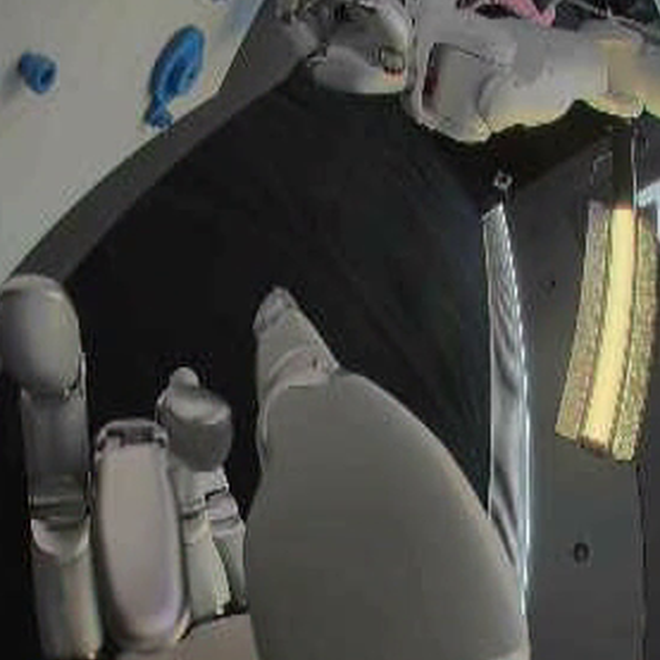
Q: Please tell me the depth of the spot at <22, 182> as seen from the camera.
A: About 0.136m from the camera.
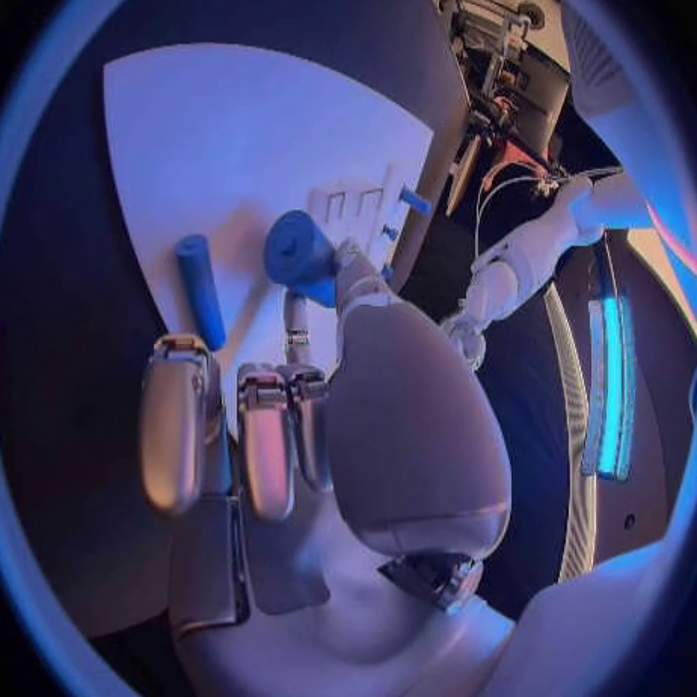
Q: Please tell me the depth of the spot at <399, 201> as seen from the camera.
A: About 0.256m from the camera.
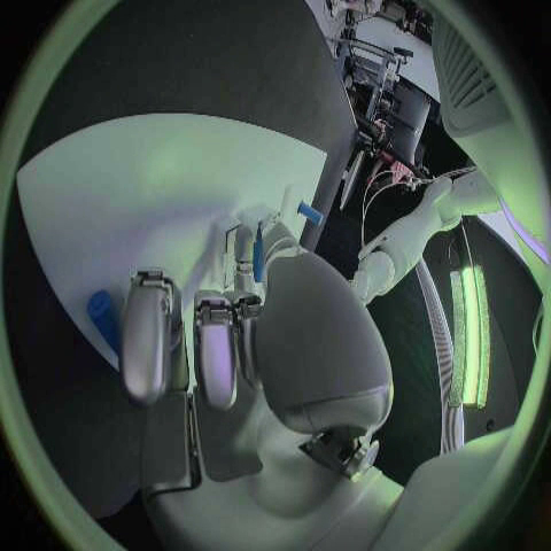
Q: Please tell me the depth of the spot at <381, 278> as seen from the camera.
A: About 0.312m from the camera.
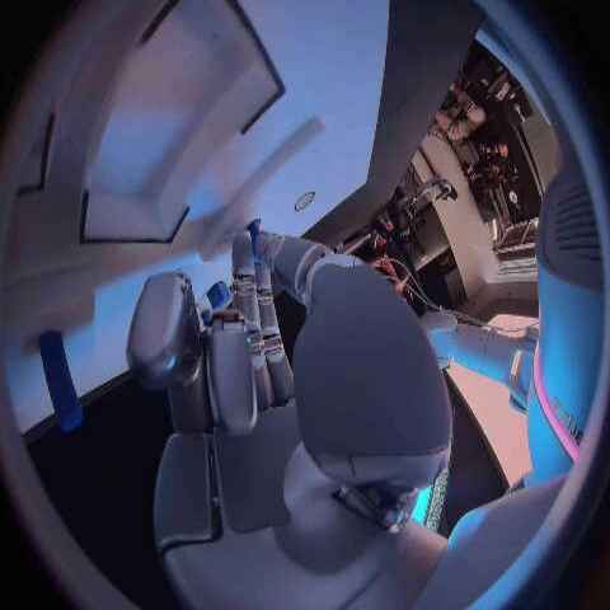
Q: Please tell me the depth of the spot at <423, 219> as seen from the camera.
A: About 1.164m from the camera.
